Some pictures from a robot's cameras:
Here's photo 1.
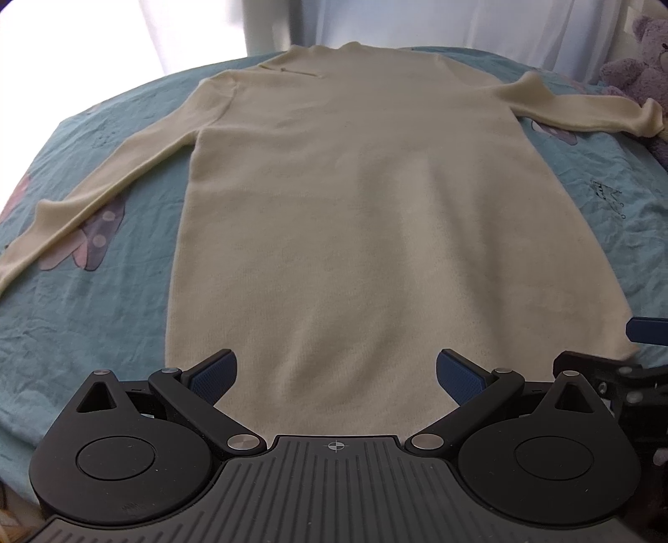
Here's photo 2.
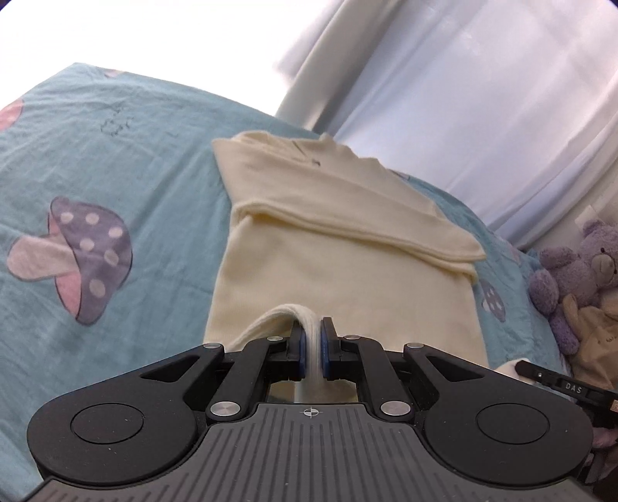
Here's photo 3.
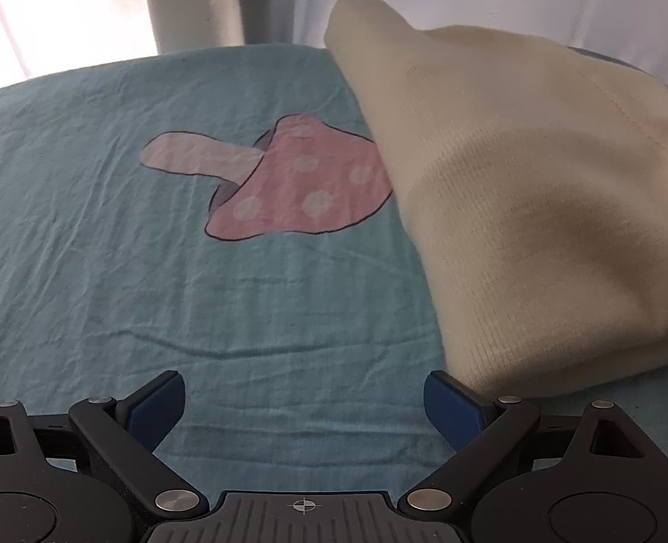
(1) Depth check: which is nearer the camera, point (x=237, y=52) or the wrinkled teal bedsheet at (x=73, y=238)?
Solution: the wrinkled teal bedsheet at (x=73, y=238)
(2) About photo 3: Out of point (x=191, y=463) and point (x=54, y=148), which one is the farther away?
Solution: point (x=54, y=148)
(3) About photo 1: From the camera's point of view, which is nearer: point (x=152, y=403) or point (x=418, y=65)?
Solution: point (x=152, y=403)
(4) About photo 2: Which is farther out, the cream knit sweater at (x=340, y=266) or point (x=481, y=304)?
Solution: point (x=481, y=304)
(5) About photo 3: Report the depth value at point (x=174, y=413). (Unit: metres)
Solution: 0.123 meters
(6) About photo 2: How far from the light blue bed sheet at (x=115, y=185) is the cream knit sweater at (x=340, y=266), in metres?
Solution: 0.277 meters
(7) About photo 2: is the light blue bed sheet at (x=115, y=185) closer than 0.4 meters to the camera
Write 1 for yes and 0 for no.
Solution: 1
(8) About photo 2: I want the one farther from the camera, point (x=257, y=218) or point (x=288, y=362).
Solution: point (x=257, y=218)
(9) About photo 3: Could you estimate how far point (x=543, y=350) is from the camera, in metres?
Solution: 0.127 meters
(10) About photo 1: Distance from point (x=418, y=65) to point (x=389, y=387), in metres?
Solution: 0.466 meters
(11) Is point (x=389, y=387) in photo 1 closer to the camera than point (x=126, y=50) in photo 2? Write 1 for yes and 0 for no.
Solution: 1
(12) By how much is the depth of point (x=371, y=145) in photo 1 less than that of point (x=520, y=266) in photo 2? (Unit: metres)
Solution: 0.334 meters
